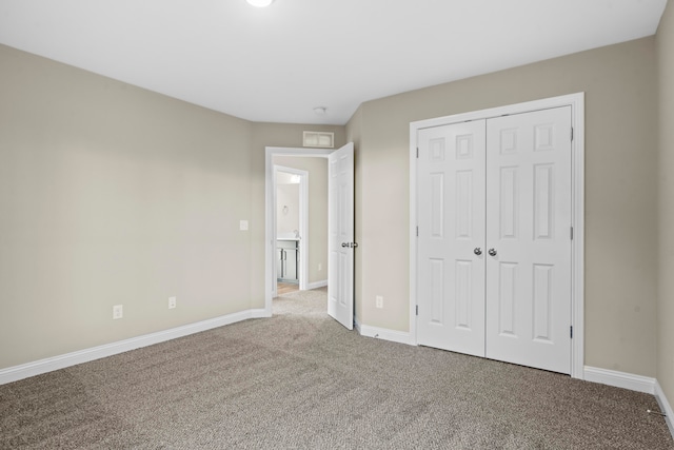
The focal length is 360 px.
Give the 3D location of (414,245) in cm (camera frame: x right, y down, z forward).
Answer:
(75, 19, 353)

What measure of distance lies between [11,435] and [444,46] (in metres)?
3.68

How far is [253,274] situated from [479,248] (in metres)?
2.76

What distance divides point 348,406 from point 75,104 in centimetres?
324

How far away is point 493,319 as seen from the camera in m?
3.14

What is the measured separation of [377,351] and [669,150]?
2575 millimetres

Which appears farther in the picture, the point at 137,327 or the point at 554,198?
the point at 137,327

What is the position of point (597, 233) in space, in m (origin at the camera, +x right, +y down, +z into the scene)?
(1.93, 0.06, 2.70)

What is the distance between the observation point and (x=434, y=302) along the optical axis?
3.45m

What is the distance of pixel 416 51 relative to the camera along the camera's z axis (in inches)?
109

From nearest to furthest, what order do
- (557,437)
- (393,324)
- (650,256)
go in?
(557,437), (650,256), (393,324)

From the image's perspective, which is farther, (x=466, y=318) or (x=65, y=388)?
(x=466, y=318)

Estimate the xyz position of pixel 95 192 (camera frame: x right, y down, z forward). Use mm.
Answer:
(-2119, -286, 3189)

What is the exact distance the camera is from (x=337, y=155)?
14.6 ft

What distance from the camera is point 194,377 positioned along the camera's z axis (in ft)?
9.14

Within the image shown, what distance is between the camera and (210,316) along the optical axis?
164 inches

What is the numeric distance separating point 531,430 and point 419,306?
60.7 inches

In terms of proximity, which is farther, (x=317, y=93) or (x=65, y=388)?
(x=317, y=93)

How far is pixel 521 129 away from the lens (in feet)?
9.84

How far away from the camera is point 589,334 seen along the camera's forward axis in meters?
2.73

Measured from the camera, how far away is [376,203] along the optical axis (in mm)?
3807

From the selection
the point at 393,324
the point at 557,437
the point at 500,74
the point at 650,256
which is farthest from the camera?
the point at 393,324

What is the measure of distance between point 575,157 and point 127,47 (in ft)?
11.4
